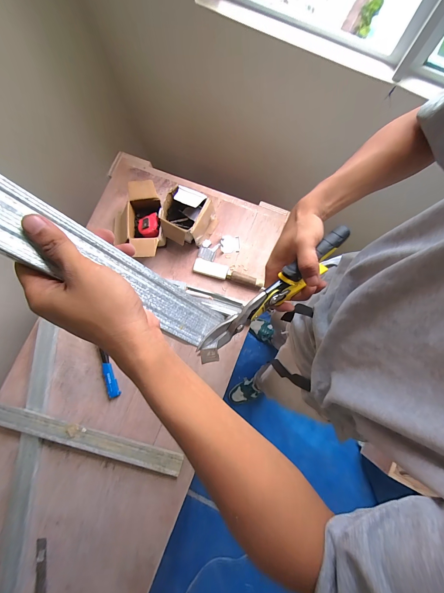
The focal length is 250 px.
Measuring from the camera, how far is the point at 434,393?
25.0 centimetres

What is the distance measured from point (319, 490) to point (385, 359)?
1.19 m

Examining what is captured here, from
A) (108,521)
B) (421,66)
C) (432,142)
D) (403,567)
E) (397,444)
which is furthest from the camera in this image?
(108,521)

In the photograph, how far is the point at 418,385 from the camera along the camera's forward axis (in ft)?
0.88

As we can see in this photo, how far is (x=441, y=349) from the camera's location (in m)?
0.25

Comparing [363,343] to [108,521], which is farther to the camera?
[108,521]

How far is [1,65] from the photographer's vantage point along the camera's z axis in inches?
45.56

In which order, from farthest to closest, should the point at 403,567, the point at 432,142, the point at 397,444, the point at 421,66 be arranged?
1. the point at 421,66
2. the point at 432,142
3. the point at 397,444
4. the point at 403,567

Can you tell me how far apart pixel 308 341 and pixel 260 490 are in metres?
0.32

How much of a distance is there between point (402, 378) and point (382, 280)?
0.12 metres

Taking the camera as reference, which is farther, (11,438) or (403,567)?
(11,438)

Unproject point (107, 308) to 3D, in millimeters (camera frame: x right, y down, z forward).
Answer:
(-83, 8, 184)

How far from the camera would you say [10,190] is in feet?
0.63

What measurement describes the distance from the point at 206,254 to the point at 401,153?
1.814 feet

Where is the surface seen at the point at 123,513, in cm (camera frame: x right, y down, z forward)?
(-26.5, 58.1, 69.0)

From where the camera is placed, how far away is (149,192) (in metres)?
0.75

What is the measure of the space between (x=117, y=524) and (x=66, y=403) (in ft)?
1.15

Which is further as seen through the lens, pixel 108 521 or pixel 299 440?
pixel 299 440

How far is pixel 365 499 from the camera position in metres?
1.14

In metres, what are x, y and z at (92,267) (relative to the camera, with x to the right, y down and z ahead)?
(-0.097, -0.022, 0.190)

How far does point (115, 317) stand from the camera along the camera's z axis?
7.27 inches

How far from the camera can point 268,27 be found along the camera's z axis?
1.922 ft
